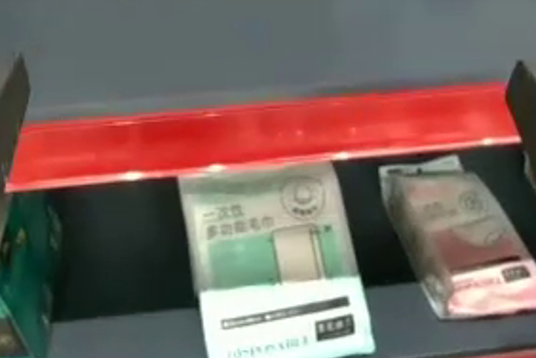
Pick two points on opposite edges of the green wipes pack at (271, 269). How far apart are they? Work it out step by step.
True size ≈ 17.2 cm
Edges: (197, 282), (354, 256)
Size in pixels = √((354 − 197)² + (282 − 256)²) = 159 px
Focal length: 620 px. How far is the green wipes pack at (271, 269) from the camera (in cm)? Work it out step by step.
Distance from the camera = focal length × true size ÷ size in pixels = 620 × 17.2 ÷ 159 = 67.1 cm
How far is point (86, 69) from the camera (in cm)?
38.6
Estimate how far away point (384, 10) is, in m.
0.427
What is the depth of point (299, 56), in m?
0.392
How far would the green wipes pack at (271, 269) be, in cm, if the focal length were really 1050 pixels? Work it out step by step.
Distance from the camera = focal length × true size ÷ size in pixels = 1050 × 17.2 ÷ 159 = 113.6 cm
